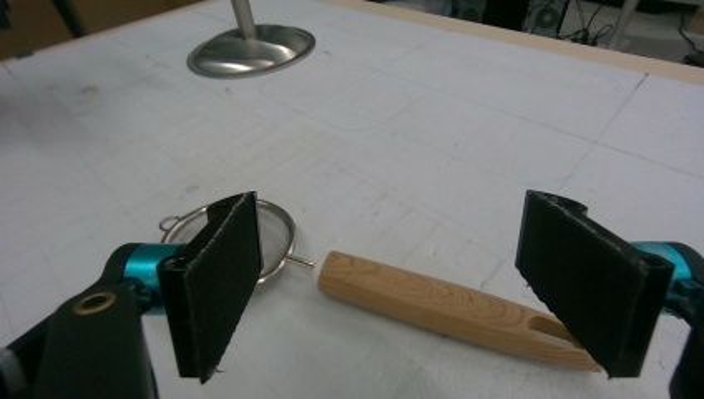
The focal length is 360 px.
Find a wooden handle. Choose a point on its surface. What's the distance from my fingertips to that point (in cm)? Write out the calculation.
Where the fingertips would meet: at (380, 220), depth ~ 11.2 cm
Wooden handle: at (434, 303), depth ~ 15.2 cm
Ahead = object depth - fingertip depth = 15.2 - 11.2 = 4.0 cm
Right of the fingertips ~ 2.6 cm
Down from the fingertips ~ 3.7 cm
Distance = sqrt(ahead**2 + right**2 + down**2) = sqrt(4.0**2 + 2.6**2 + 3.7**2) = 6.0 cm
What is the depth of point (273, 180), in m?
0.246
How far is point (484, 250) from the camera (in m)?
0.191
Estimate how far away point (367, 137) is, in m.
0.274
